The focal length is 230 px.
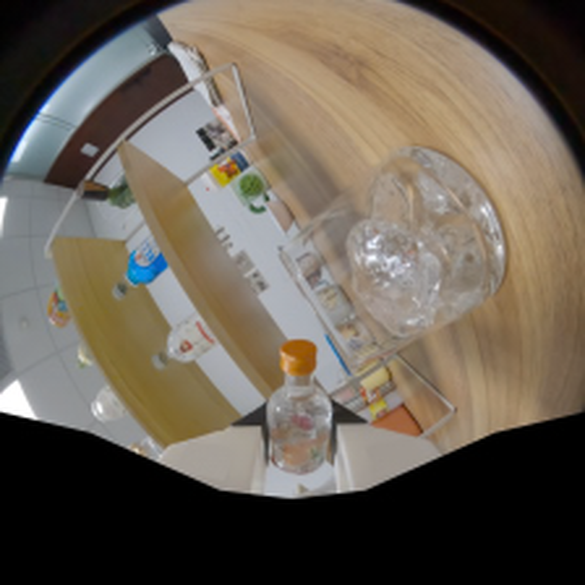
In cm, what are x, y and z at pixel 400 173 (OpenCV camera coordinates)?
(4.1, -4.6, 7.1)

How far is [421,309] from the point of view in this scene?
6.7cm

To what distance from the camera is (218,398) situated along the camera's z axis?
373 millimetres

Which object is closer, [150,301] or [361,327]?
[361,327]

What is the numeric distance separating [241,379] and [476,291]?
235.6cm

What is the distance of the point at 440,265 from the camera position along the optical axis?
0.06 m

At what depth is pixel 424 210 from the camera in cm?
6.5

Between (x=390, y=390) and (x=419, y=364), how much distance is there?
0.45 metres

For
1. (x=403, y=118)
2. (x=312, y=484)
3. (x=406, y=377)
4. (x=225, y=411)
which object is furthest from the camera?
(x=312, y=484)

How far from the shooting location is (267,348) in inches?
10.15

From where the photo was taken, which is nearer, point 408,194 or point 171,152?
point 408,194

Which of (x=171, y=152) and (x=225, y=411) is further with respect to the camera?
(x=171, y=152)

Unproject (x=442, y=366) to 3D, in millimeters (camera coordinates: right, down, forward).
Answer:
(156, 76, 191)

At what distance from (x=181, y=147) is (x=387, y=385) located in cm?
263.5

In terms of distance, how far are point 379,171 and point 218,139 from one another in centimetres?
68.2

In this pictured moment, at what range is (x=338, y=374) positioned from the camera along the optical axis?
6.153 feet

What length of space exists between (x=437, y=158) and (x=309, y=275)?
7.0 centimetres

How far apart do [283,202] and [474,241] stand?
22.14 inches

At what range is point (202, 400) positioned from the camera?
32.9 cm

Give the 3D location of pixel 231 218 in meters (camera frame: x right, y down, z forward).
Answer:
(-0.557, -0.690, 1.939)

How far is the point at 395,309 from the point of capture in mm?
71

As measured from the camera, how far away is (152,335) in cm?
31.3

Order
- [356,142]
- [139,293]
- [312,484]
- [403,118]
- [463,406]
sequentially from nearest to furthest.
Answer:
[403,118]
[356,142]
[463,406]
[139,293]
[312,484]
